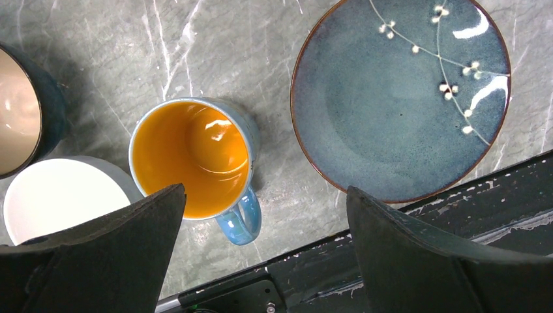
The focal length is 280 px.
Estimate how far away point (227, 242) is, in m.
0.329
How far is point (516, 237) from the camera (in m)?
0.323
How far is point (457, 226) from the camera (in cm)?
32.5
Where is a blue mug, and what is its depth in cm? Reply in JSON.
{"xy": [192, 156], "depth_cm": 29.7}
